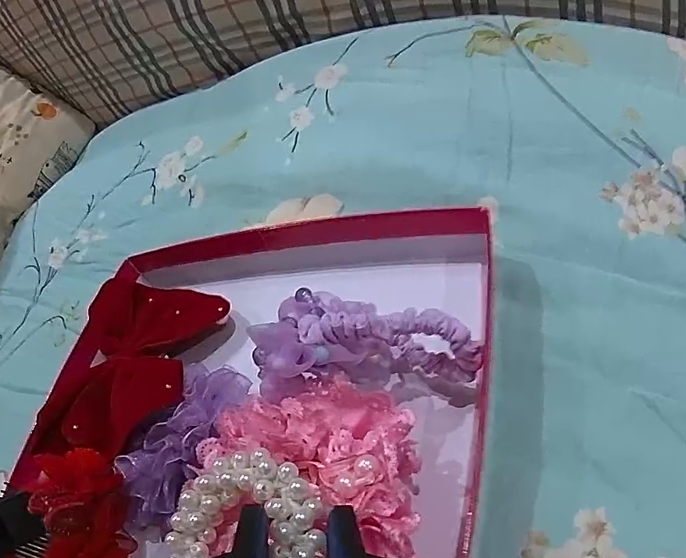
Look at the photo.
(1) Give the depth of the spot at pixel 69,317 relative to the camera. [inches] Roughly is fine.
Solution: 12
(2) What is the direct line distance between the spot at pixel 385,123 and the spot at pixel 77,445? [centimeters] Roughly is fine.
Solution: 24
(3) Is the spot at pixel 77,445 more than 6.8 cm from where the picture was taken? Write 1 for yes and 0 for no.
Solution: 1
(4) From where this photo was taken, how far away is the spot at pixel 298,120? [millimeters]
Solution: 321
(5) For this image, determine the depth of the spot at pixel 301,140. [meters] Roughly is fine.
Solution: 0.31
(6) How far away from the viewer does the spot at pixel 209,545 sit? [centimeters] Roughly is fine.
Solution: 12
